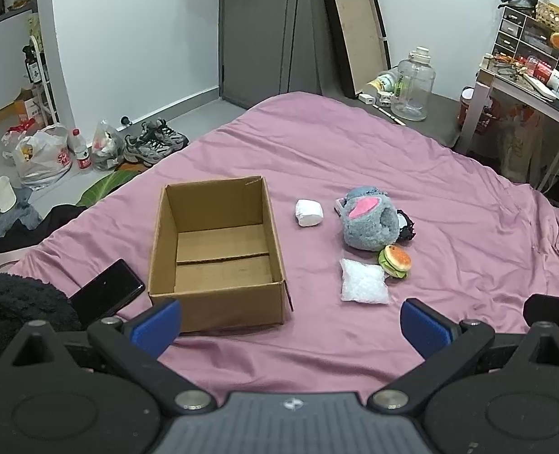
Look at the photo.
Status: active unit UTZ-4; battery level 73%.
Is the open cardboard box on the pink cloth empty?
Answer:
Yes, the open cardboard box is empty.
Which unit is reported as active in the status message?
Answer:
The active unit is UTZ-4.
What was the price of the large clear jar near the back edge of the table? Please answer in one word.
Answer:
Unknown
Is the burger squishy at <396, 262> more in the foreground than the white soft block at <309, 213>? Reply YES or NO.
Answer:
YES
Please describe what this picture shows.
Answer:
The picture shows a table covered with a pink cloth, holding an open cardboard box, a black phone, a grey plush toy and several small items, with black gripper parts bearing blue pads in the foreground and a cluttered room behind.
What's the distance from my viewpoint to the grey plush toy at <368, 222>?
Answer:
47.1 centimeters
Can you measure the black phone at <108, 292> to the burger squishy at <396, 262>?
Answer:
42.2 centimeters
